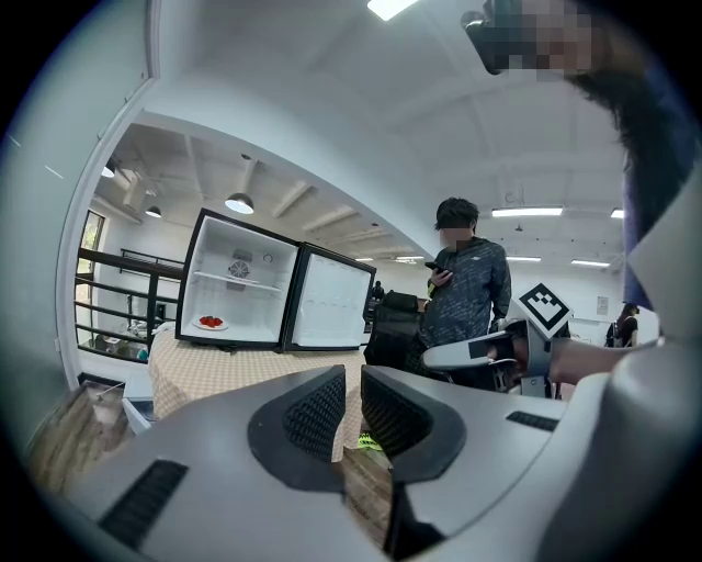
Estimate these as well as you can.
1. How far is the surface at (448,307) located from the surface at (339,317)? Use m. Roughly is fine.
As the crow flies, the surface at (448,307) to the surface at (339,317) is 0.5 meters.
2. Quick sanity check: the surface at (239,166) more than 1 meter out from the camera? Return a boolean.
true
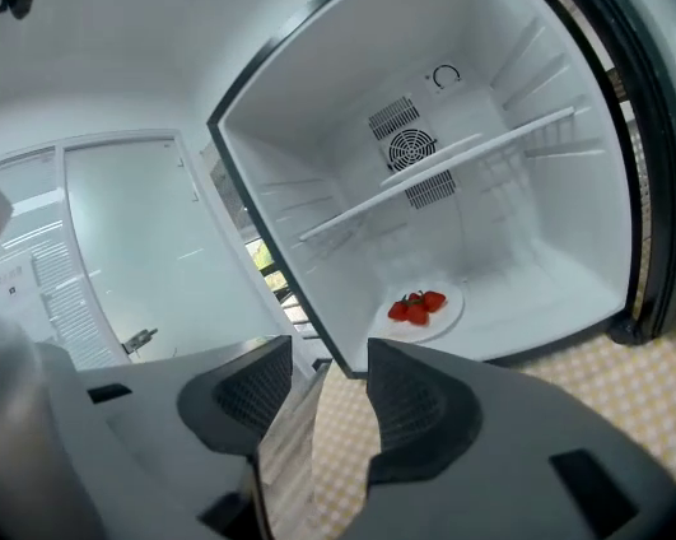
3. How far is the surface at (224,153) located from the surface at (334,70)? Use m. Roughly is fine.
As the crow flies, the surface at (224,153) to the surface at (334,70) is 0.2 meters.
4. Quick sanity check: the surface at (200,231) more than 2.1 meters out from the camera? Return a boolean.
false
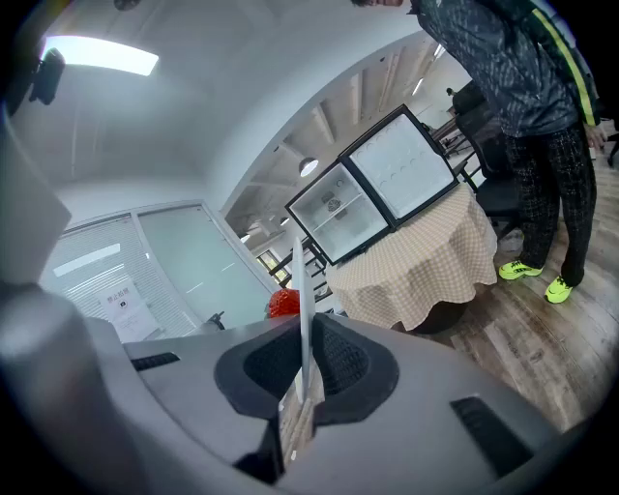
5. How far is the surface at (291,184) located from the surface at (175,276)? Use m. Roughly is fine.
As the crow flies, the surface at (291,184) to the surface at (175,276) is 5.2 meters.
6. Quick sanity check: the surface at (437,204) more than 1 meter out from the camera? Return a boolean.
false
